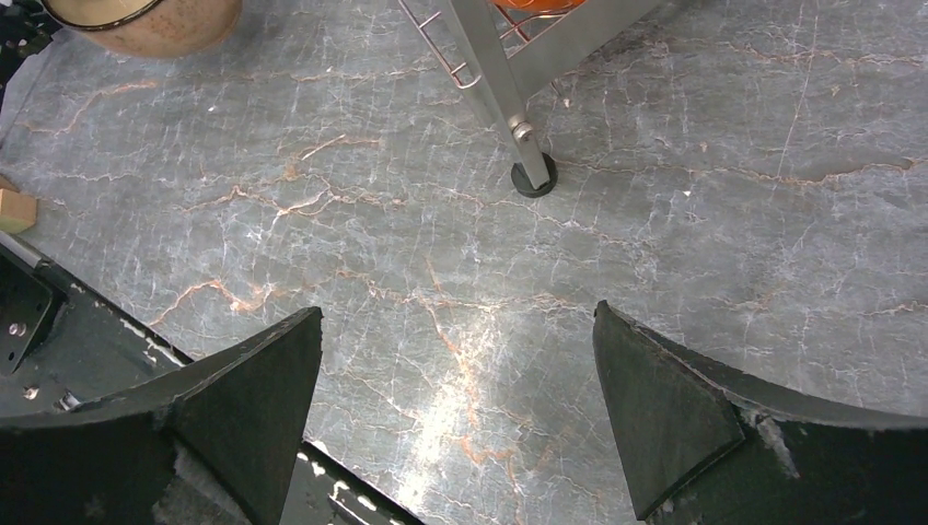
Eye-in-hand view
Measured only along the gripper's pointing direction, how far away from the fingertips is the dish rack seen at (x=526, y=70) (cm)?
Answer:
9.6 cm or so.
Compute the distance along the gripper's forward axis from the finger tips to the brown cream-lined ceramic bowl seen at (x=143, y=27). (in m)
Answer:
0.199 m forward.
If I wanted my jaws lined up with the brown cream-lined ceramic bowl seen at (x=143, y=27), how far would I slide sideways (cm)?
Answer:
Something like 18.4 cm to the left.
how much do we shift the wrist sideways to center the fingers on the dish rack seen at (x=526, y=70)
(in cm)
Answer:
2.7 cm to the right.
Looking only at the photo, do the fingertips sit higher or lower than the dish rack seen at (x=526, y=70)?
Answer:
The fingertips are lower in the photo.
